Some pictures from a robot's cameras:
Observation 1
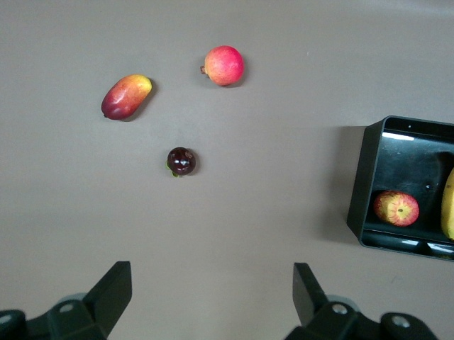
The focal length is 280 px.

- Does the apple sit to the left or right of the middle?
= right
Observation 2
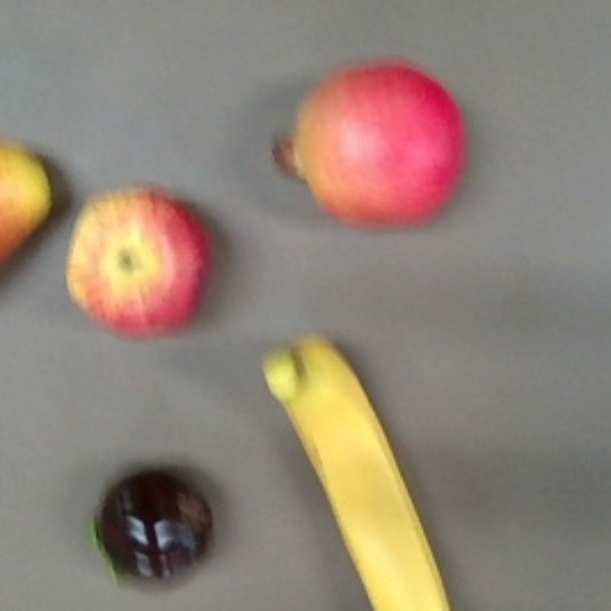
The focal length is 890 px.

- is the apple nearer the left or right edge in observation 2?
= left
